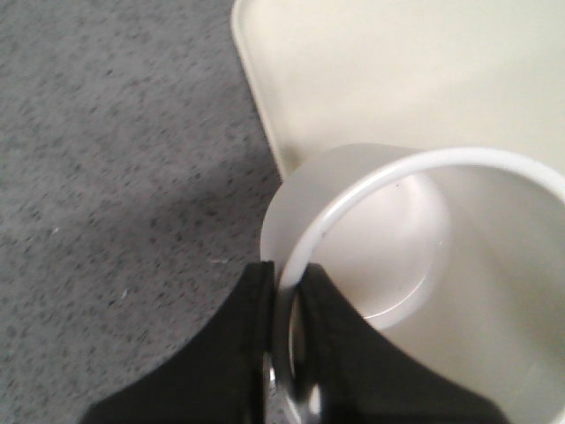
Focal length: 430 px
- Give a pixel on a white mug, and its distance along the optical axis in mm. If something is missing from the image, reply "null".
- x=397, y=256, 191 mm
- Looking at this photo, what's the depth of the spot at pixel x=224, y=344? A rough figure will do.
- 77 mm
- Please determine how far apart the spot at pixel x=468, y=21 and the spot at pixel x=105, y=118 are. A rough figure will do.
- 250 mm
